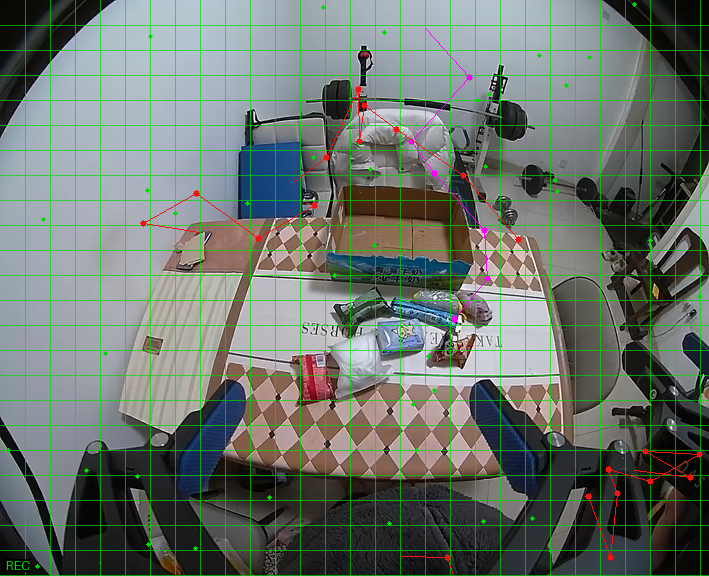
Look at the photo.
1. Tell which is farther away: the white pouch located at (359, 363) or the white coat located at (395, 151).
white coat
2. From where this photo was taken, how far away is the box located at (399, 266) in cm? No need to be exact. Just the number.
59
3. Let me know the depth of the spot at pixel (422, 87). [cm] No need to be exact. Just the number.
156
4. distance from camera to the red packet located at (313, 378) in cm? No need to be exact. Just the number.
53
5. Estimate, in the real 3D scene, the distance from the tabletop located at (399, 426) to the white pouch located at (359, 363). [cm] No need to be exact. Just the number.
15
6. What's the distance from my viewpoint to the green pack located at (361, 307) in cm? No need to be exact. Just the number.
59
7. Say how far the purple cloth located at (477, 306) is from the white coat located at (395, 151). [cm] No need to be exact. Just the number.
91
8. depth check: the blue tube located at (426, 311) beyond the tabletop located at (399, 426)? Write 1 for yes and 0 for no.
1
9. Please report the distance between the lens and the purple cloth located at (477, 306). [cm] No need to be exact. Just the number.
58
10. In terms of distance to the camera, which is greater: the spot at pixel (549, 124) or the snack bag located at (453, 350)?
spot at pixel (549, 124)
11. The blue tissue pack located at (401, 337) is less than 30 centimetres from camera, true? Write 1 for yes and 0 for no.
0
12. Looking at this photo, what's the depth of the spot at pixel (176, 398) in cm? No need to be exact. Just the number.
52
